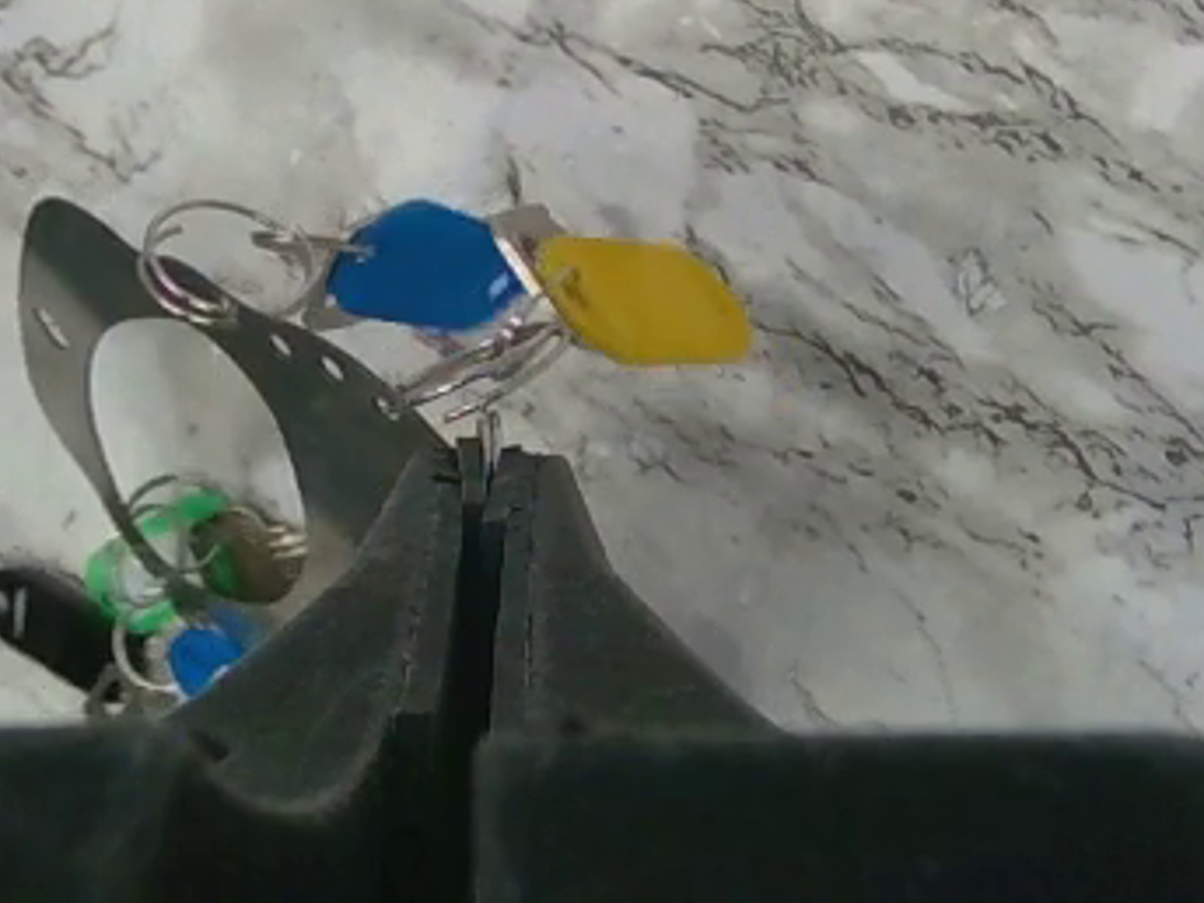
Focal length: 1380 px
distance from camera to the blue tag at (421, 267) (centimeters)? 27.8 centimeters
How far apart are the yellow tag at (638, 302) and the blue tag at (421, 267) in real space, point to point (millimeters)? 47 millimeters
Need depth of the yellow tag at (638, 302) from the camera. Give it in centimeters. 26.0 centimeters
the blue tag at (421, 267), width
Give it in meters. 0.025 meters
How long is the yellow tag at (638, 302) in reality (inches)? 1.4 inches
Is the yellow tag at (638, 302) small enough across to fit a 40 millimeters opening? yes
